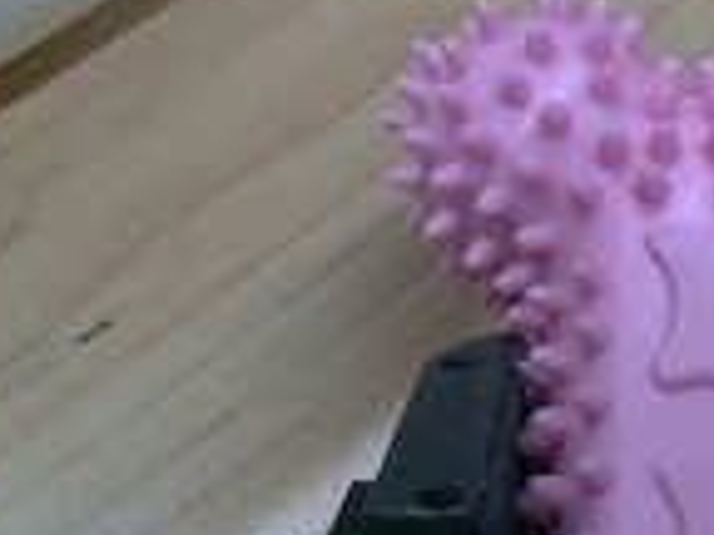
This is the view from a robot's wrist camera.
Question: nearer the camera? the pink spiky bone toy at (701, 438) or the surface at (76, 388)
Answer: The pink spiky bone toy at (701, 438).

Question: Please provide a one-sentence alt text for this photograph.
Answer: A black gripper finger rests against a pink, spiky, bone-like toy above a wood-grain surface.

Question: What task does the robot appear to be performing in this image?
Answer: Grasping or handling a toy

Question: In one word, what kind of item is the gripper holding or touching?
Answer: Toy

